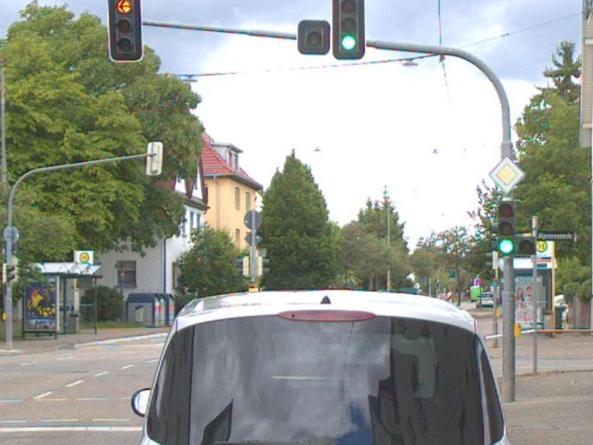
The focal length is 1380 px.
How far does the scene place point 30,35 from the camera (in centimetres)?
7166

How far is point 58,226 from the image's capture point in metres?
51.2

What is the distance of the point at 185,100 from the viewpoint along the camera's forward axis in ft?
231

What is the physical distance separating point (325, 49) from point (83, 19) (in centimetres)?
5280

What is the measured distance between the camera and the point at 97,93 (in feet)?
222

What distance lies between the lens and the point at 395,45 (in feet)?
71.0

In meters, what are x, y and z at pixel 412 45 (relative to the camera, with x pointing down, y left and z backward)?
(-2.60, -1.81, -21.61)

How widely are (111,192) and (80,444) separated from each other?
155 feet

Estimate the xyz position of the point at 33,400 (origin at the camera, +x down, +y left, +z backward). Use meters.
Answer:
(2.81, 4.33, -22.82)

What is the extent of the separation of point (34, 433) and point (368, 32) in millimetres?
8213

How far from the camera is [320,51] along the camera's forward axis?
846 inches

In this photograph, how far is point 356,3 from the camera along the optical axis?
21.4 m

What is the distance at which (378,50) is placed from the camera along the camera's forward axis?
21559 millimetres

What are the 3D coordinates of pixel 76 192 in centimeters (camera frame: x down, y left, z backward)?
(-128, 985, -6251)

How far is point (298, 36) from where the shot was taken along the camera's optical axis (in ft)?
70.4

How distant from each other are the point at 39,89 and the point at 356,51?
44.4 meters

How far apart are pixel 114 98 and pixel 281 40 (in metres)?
43.3
